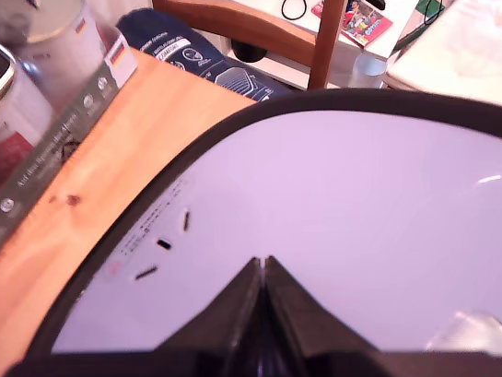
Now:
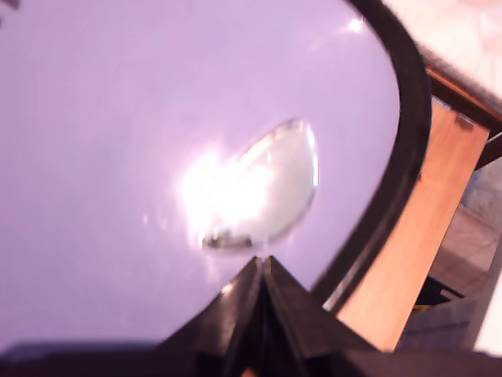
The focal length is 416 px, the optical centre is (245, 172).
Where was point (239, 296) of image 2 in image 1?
on the gripper
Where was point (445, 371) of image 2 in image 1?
on the gripper
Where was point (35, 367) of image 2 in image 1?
on the gripper
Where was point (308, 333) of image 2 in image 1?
on the gripper
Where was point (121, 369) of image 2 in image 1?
on the gripper
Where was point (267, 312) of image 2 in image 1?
on the gripper
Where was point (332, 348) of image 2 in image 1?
on the gripper
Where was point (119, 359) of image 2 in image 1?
on the gripper
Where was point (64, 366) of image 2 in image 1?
on the gripper
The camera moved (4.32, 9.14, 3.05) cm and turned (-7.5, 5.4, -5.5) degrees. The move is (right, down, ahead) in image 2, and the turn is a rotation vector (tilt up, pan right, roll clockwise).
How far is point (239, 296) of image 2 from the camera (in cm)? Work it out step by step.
Same point in image 1: it moves with the camera, so can't triangulate
Depth ≈ 10.3 cm
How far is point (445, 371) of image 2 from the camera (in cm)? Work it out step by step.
Same point in image 1: it moves with the camera, so can't triangulate
Depth ≈ 5.3 cm
